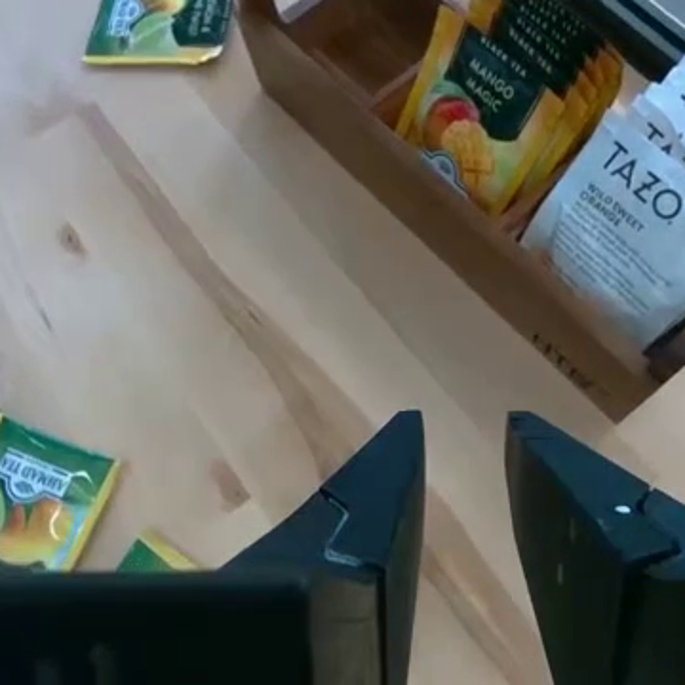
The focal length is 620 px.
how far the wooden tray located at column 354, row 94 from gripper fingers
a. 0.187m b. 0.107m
a. 0.187m
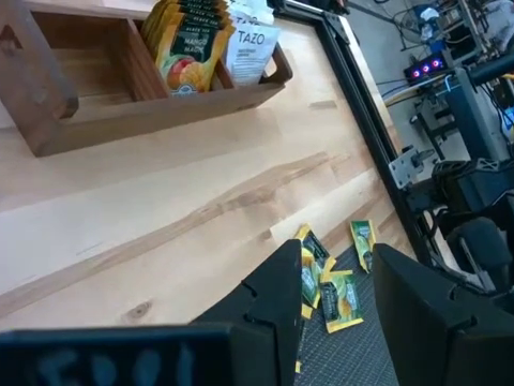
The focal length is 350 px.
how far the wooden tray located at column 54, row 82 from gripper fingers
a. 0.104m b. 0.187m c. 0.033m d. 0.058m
b. 0.187m
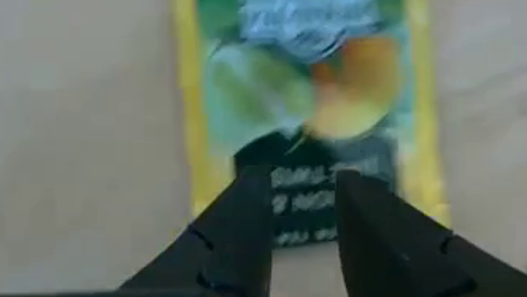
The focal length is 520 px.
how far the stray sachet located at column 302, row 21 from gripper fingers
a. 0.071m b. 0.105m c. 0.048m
c. 0.048m
